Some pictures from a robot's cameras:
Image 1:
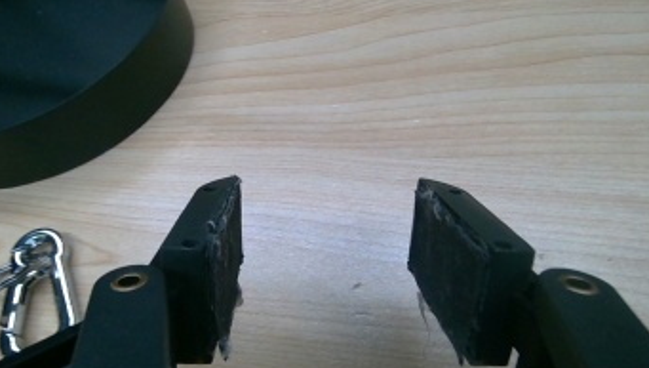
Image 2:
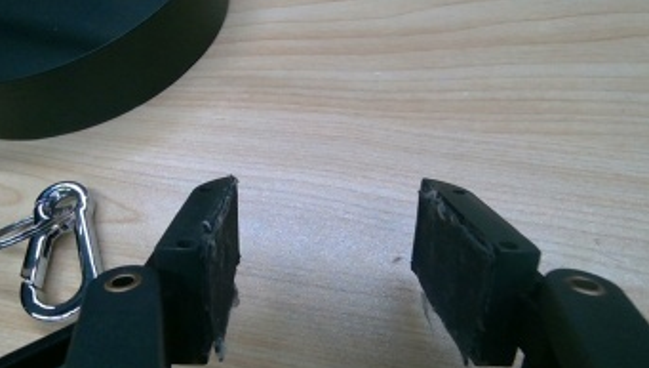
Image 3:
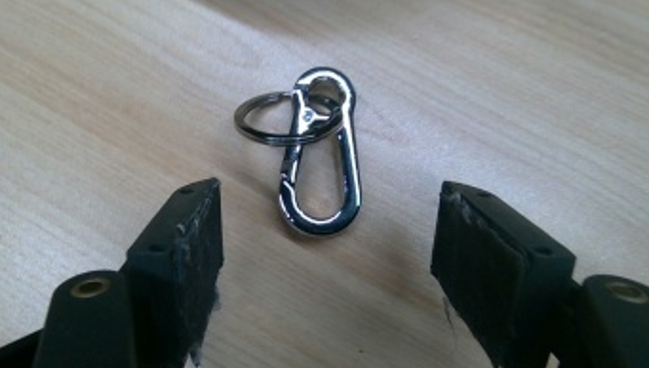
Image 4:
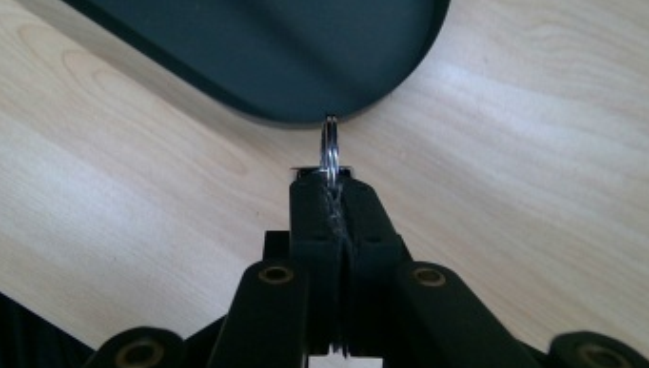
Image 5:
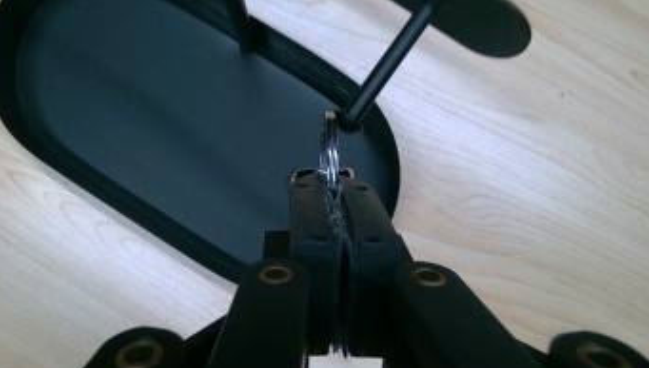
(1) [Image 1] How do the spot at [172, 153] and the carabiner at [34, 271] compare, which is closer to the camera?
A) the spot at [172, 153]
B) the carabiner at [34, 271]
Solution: B) the carabiner at [34, 271]
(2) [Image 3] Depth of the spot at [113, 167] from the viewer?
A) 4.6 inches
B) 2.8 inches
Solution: A) 4.6 inches
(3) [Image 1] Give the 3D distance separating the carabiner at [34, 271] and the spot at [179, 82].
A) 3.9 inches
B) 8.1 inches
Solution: A) 3.9 inches
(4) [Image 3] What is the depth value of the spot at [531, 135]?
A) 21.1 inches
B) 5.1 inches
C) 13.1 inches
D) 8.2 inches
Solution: B) 5.1 inches
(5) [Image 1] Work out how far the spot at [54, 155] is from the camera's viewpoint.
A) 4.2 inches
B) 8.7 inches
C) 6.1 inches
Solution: C) 6.1 inches
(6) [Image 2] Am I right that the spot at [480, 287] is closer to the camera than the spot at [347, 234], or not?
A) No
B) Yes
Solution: B) Yes
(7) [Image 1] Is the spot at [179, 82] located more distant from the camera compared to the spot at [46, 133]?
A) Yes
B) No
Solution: A) Yes
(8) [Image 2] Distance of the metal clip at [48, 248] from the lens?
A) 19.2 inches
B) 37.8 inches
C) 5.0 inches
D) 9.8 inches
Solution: C) 5.0 inches
